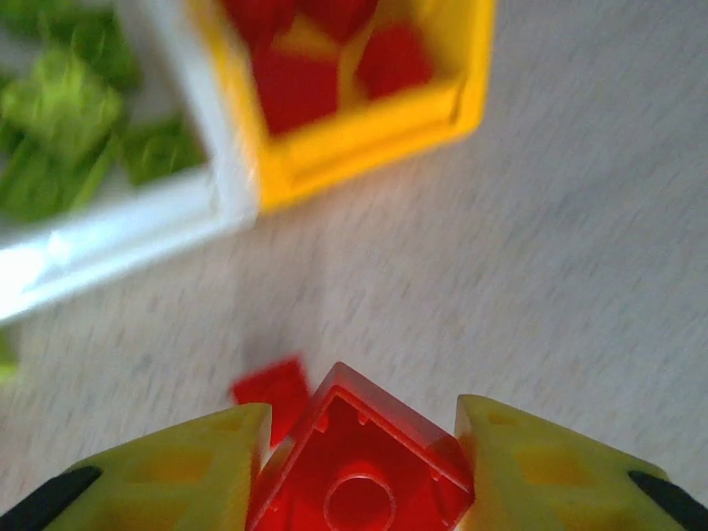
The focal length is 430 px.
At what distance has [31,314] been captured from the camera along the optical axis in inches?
7.35

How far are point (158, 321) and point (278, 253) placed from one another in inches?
2.48

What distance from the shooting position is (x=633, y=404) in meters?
0.237

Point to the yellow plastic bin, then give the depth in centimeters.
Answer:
(365, 138), 19.1 centimeters

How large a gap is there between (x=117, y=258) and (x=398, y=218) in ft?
0.438

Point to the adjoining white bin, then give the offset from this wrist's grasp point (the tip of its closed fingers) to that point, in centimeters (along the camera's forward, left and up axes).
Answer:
[121,239], offset (7.0, 9.0, 4.4)

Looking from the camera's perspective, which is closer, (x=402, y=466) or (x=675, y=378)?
(x=402, y=466)

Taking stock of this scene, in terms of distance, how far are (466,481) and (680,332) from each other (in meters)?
0.247

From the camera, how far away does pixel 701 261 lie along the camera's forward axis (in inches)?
10.39

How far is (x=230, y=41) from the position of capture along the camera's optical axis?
0.143m

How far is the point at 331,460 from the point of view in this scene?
8.0 centimetres

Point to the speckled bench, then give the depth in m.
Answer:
(575, 243), 0.248 m

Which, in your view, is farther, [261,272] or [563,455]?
[261,272]

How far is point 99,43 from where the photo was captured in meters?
0.191

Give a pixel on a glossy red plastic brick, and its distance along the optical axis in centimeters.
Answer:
(358, 475), 7.8 centimeters

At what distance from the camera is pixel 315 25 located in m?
0.235

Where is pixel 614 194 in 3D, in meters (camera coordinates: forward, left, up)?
(0.260, -0.159, 0.043)

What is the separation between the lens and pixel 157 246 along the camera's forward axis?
6.70 inches

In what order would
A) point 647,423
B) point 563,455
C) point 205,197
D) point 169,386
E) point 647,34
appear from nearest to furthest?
point 563,455
point 205,197
point 169,386
point 647,423
point 647,34

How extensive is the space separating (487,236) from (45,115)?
211 mm

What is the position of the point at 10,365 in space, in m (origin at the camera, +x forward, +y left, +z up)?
(0.176, 0.142, -0.042)
